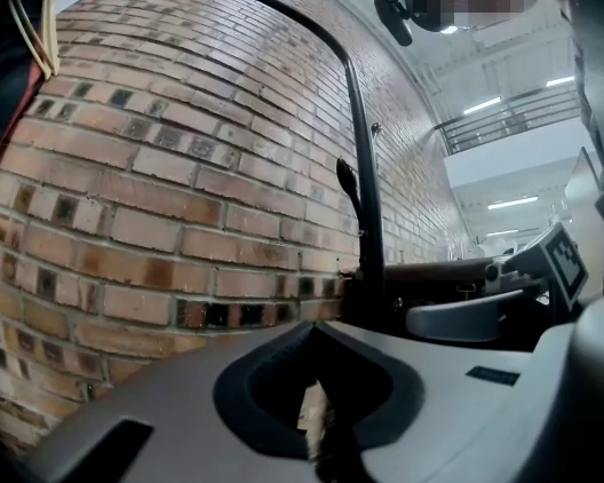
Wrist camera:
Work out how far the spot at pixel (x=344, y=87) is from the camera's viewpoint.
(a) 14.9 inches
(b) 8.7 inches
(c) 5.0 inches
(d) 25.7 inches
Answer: (d) 25.7 inches
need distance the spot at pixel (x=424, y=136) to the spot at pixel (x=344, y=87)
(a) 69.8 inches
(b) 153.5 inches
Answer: (a) 69.8 inches
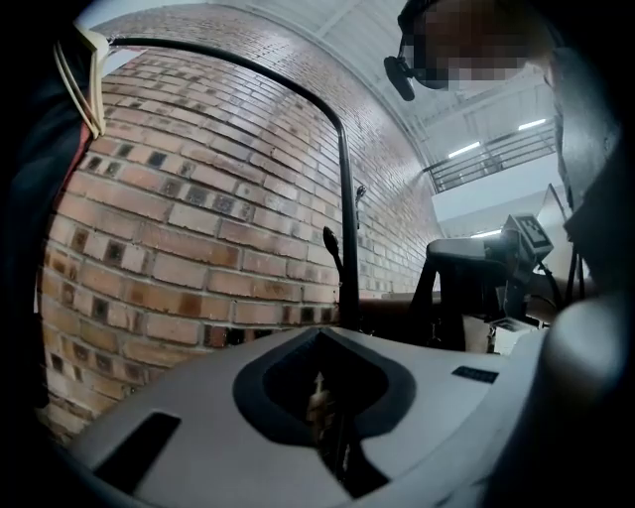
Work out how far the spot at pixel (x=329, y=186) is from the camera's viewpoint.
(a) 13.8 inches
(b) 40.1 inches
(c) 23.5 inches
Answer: (c) 23.5 inches
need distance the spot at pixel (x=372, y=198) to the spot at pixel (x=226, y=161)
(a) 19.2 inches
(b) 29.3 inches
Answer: (b) 29.3 inches
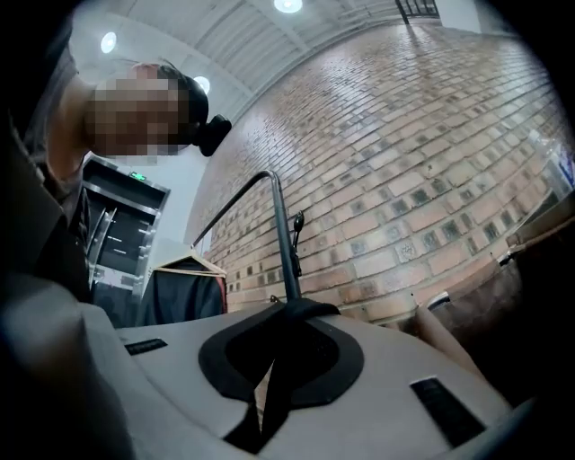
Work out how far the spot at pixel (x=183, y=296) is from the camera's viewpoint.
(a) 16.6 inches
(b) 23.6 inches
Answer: (b) 23.6 inches
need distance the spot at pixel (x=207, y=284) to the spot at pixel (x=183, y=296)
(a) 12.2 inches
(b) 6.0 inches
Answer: (b) 6.0 inches
